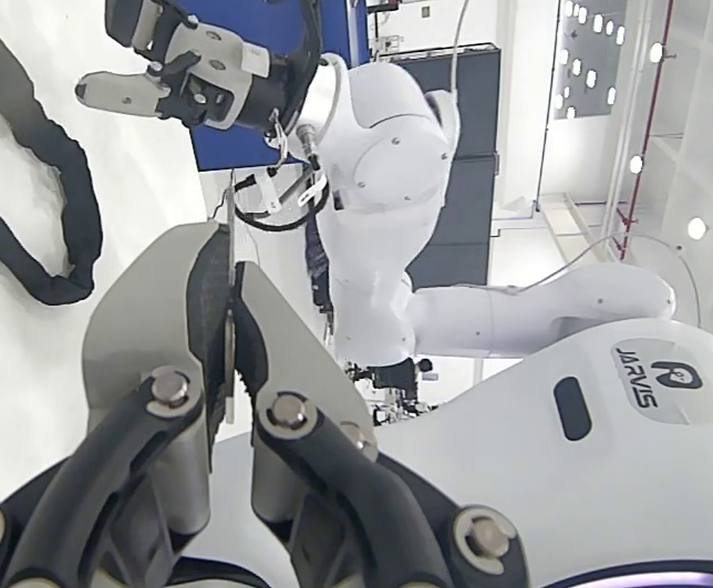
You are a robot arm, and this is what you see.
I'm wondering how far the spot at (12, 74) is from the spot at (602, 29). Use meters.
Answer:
7.297 m
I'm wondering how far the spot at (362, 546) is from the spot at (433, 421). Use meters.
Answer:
0.522 m
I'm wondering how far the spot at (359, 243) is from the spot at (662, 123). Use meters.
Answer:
7.460 m
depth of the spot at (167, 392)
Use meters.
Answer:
0.085 m
